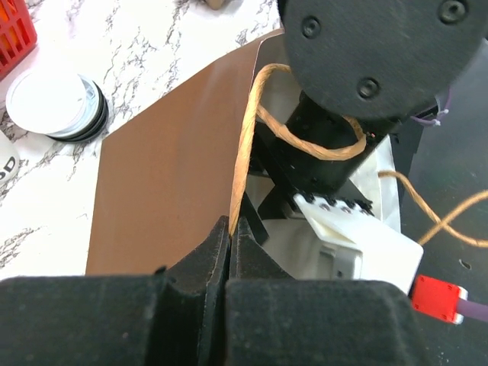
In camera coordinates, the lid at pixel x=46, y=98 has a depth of 37.2 centimetres.
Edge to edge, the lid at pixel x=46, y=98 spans 9.2 centimetres.
